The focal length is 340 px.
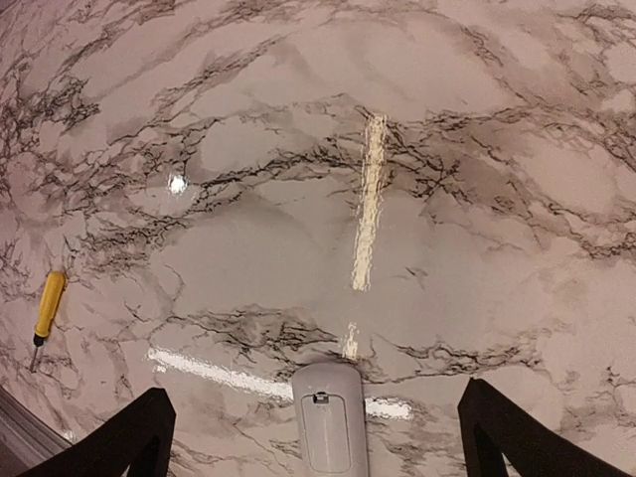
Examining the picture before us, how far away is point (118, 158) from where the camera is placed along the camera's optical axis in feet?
0.899

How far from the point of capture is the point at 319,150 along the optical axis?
0.226 meters

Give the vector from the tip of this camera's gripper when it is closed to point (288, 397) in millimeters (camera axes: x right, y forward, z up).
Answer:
(-17, 131, -64)

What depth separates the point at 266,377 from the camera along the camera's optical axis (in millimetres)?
230

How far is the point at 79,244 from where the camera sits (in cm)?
28.5

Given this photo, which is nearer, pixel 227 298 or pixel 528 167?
pixel 528 167

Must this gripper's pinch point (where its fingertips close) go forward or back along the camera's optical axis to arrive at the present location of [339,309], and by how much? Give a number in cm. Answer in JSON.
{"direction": "forward", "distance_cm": 12.5}

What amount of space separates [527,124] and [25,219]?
51.2cm

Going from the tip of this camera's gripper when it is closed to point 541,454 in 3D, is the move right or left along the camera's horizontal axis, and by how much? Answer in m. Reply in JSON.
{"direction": "right", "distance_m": 0.048}

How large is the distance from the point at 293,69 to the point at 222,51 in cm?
7.0

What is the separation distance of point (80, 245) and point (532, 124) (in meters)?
0.394

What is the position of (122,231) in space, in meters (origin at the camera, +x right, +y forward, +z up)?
(-0.163, 0.268, 0.004)

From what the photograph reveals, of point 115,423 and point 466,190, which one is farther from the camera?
point 466,190

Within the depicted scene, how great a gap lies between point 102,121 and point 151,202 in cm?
11.5

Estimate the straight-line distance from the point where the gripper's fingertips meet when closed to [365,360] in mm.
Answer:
128

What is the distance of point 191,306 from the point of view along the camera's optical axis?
0.247 metres

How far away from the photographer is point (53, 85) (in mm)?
318

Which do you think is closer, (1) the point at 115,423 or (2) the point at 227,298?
(1) the point at 115,423

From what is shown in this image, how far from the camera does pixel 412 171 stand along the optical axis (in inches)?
8.27

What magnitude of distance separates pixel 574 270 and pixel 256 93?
0.258 metres

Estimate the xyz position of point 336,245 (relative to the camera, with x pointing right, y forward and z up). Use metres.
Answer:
(0.017, 0.221, -0.007)

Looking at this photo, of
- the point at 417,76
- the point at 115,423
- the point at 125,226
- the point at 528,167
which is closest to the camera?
the point at 115,423

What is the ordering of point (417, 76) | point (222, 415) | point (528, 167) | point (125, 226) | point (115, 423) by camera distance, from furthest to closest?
point (125, 226)
point (222, 415)
point (417, 76)
point (528, 167)
point (115, 423)

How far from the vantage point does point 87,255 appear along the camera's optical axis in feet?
0.919

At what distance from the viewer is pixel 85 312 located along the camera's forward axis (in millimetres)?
280

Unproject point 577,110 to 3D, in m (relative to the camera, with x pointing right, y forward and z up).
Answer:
(0.190, 0.180, 0.088)

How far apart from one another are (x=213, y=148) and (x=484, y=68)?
0.681ft
